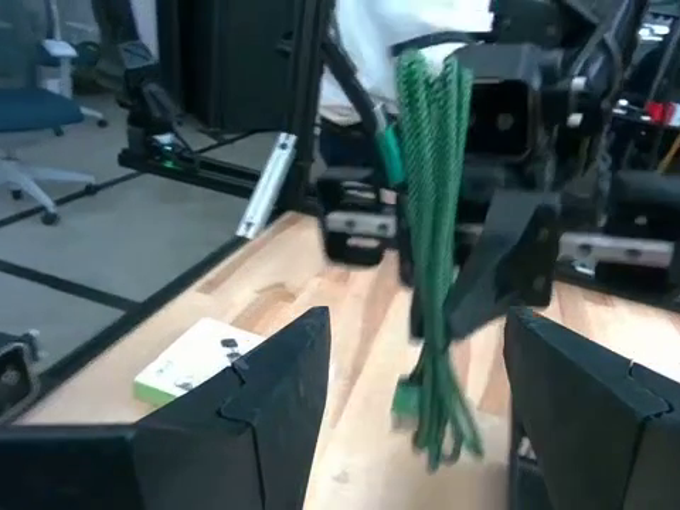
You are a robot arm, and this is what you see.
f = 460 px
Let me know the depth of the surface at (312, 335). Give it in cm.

about 8.8 centimetres

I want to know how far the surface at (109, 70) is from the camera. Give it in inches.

about 26.3 inches

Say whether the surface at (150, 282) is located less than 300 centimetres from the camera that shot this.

yep

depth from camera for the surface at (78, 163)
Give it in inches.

about 115.7 inches

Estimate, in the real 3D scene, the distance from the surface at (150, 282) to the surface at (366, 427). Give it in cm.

about 178.4 centimetres

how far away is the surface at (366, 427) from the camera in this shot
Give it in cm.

about 33.2 centimetres

